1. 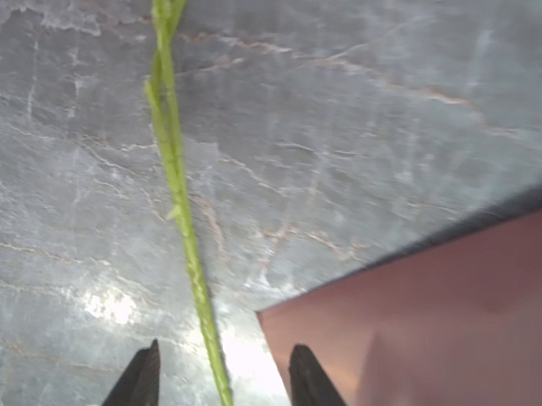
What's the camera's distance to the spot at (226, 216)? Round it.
0.14m.
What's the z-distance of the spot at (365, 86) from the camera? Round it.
0.14m.
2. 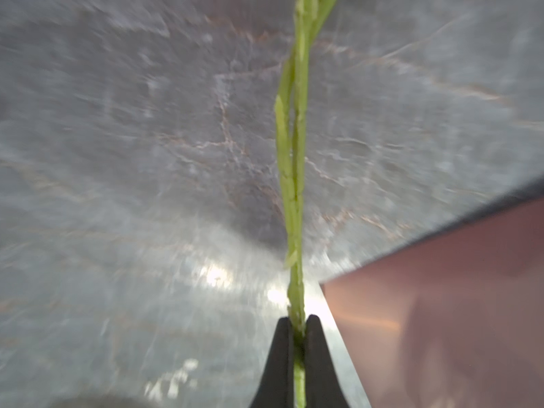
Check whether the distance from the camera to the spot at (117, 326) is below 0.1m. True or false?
False.
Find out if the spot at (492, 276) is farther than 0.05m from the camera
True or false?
True.
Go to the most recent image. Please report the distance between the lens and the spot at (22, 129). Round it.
0.10m.
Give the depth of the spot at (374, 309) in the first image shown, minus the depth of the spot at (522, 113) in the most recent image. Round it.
0.07m.
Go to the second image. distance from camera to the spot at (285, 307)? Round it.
0.13m.
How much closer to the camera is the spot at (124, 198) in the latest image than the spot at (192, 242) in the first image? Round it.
0.03m.
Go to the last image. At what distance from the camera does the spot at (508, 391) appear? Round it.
0.15m.
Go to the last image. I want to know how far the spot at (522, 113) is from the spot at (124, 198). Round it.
0.19m.
